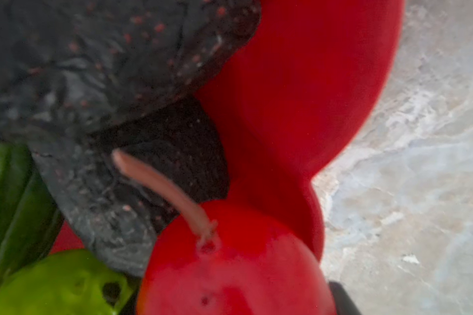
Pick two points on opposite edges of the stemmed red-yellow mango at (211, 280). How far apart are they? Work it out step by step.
Actual size ~ 3.9 cm
Endpoints: (140, 290), (319, 267)
Size in the image = sqrt((319 - 140)**2 + (290 - 267)**2) = 180 px
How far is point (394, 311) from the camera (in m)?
0.19
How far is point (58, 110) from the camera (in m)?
0.06
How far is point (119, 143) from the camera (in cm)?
9.3
